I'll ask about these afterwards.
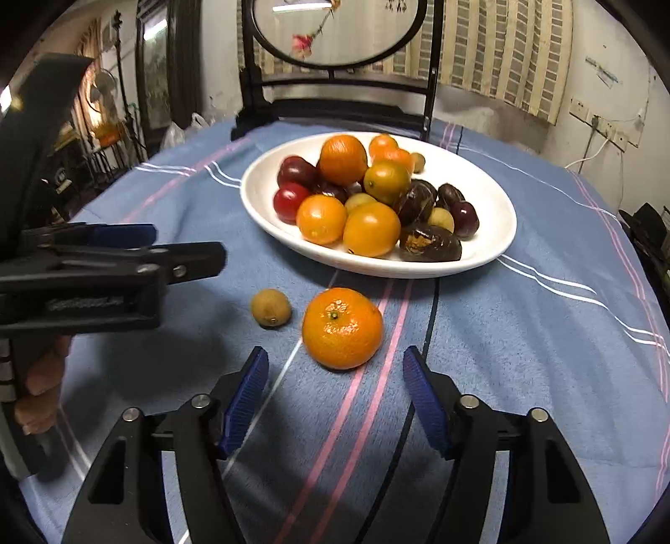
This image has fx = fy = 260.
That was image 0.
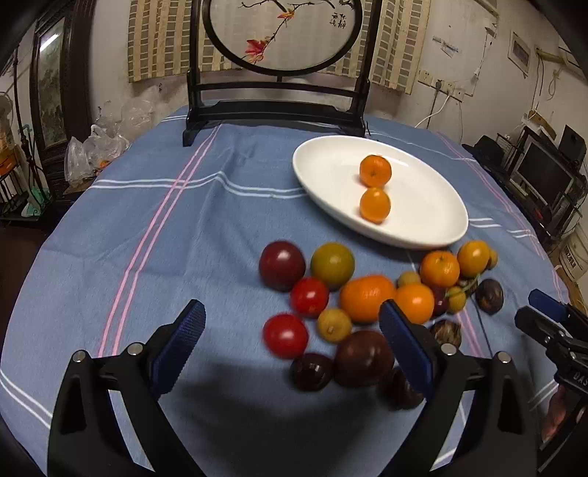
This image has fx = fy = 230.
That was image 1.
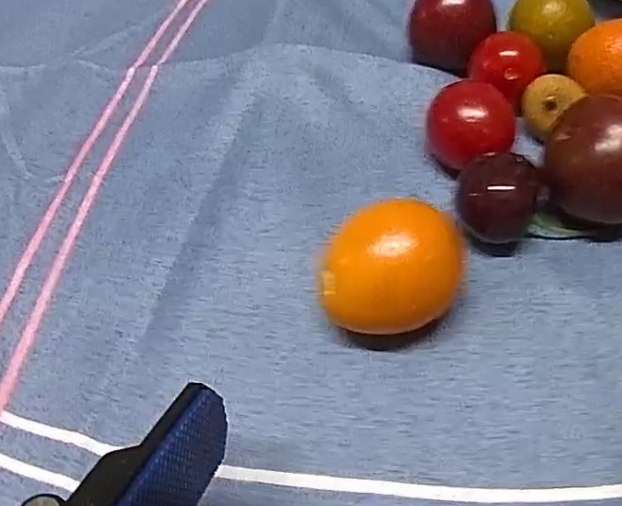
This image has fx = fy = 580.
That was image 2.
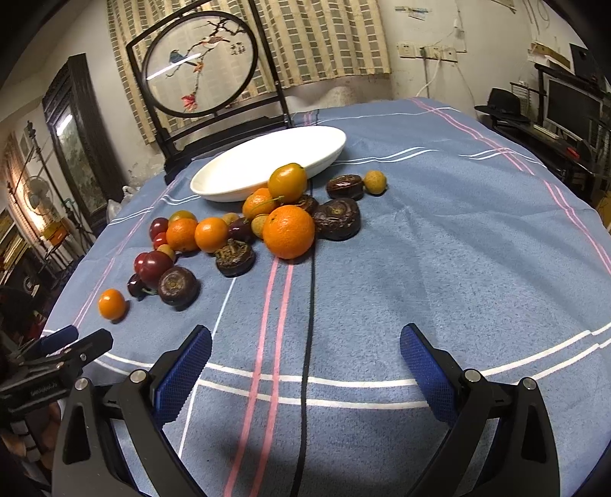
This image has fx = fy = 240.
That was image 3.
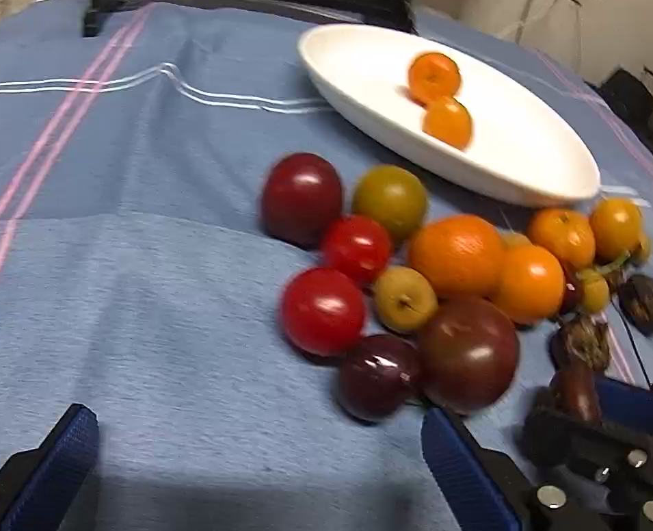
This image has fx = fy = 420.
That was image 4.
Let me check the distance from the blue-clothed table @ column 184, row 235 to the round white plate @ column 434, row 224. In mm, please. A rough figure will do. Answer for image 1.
I'd say 301 millimeters.
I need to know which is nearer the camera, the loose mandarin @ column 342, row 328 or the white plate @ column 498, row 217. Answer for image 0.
The loose mandarin, by the look of it.
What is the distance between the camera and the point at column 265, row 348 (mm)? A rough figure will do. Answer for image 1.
About 145 millimeters.
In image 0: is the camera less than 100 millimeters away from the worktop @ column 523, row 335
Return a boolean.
False
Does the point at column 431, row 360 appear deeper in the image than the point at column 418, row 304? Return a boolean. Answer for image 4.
False
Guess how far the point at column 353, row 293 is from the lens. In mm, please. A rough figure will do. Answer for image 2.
I'd estimate 140 millimeters.
